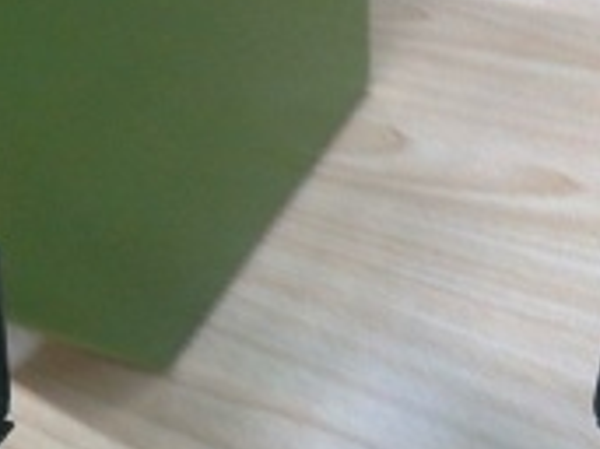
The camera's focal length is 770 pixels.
I want to know how far the point at (500, 1) is from the camera. Answer in centimetres. Leave out the unit.
28.0
For this image, determine the depth of the point at (96, 61). Answer in centimetres. Leave out the unit.
12.7
The point at (173, 324) nearer to the lens than the point at (138, 89)? Write 1 for yes and 0 for no.
0
From the camera's point of view, is the point at (464, 5) or the point at (114, 342) farther away?
point at (464, 5)
